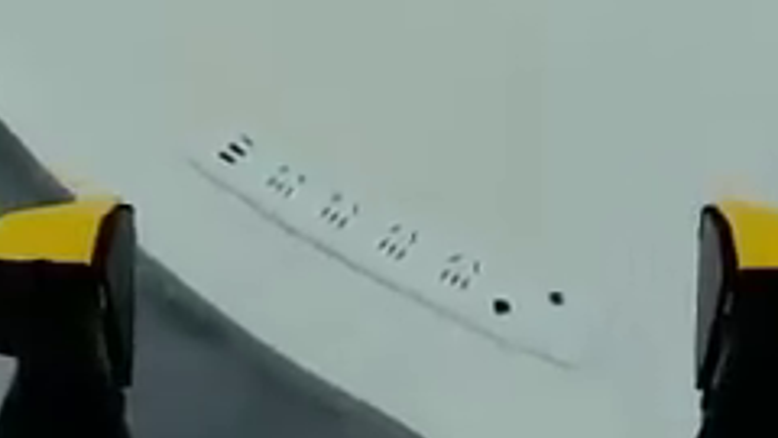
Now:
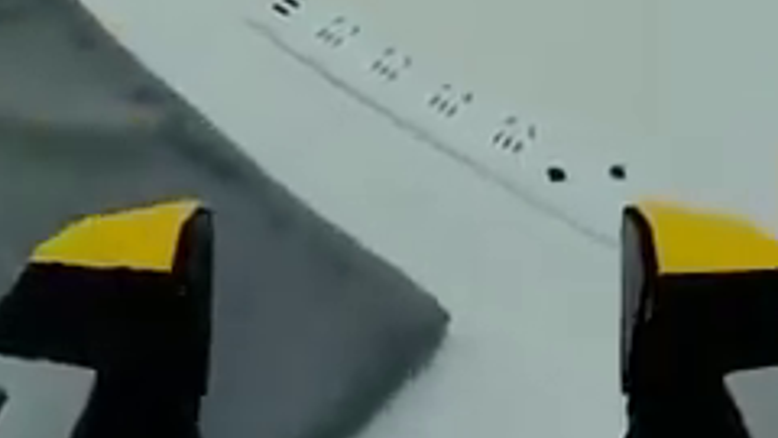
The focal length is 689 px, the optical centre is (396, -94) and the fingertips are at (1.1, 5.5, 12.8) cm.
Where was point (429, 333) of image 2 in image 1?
out of view
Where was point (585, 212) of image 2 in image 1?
[533, 339]
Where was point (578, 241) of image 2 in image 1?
[532, 364]
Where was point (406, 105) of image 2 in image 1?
[358, 250]
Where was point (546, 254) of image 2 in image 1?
[506, 382]
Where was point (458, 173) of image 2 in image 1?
[415, 313]
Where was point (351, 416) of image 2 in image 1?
out of view
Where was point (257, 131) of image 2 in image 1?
[227, 288]
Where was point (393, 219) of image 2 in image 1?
[363, 362]
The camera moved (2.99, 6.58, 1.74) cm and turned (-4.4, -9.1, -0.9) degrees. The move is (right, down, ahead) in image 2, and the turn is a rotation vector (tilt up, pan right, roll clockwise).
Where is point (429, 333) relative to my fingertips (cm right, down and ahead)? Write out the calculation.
In image 1: out of view, so can't triangulate
Depth by eye ≈ 24.6 cm
Right of the camera ≈ 1.3 cm
Down from the camera ≈ 17.8 cm
From the fingertips = (right, down, depth) − fingertips = (1.3, 17.8, 24.6) − (1.1, 5.5, 12.8) = (0.2, 12.3, 11.8) cm
Between the fingers? no
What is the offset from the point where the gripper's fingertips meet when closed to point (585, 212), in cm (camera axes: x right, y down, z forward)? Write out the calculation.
In image 1: (533, 339)
Lens distortion: too large to triangulate
Depth by eye ≈ 30.4 cm
Right of the camera ≈ 9.2 cm
Down from the camera ≈ 15.0 cm
From the fingertips = (right, down, depth) − fingertips = (9.2, 15.0, 30.4) − (1.1, 5.5, 12.8) = (8.1, 9.5, 17.6) cm
Between the fingers? no
